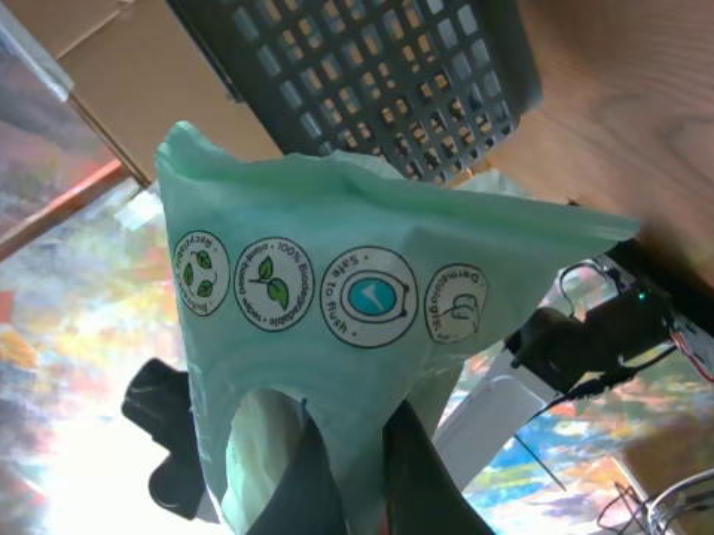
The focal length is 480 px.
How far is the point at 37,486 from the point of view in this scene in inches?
49.98

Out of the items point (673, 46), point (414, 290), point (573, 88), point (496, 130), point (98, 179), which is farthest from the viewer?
point (98, 179)

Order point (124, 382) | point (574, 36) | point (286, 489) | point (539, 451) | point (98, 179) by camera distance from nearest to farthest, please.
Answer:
point (286, 489) < point (574, 36) < point (98, 179) < point (124, 382) < point (539, 451)

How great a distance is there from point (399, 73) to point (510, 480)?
1319 millimetres

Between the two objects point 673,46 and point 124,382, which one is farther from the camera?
point 124,382

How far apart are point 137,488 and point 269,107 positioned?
1.30m

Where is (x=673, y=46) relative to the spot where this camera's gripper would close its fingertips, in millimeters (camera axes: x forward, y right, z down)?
(209, 201, -174)

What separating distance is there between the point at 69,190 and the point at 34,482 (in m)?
0.85

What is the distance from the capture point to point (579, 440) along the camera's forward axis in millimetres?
1376

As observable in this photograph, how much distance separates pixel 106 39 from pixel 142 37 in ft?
0.19

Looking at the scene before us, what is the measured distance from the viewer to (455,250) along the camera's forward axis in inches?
3.57

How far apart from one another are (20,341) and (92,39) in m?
0.69

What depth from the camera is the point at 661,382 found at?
1305mm

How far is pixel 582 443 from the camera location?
4.530 ft

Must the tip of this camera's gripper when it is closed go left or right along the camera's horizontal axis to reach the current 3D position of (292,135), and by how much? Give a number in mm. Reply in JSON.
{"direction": "left", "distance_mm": 61}

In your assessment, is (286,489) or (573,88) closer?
(286,489)

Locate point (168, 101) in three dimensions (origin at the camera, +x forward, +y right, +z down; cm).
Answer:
(85.9, -33.9, -29.8)

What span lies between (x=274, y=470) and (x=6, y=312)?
3.922ft

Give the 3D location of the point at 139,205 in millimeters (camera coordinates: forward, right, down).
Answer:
(943, -430, -122)

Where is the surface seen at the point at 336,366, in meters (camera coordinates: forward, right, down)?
(0.084, -0.004, 0.017)

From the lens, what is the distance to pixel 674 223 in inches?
16.82

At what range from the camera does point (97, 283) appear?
3.340 ft

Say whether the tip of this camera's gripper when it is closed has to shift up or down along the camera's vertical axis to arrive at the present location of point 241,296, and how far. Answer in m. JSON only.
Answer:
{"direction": "up", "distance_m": 0.029}

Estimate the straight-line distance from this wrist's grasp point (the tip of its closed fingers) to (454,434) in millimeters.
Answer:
455

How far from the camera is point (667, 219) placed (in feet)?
1.42

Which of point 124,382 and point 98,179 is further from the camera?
point 124,382

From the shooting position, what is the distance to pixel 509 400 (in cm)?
49.9
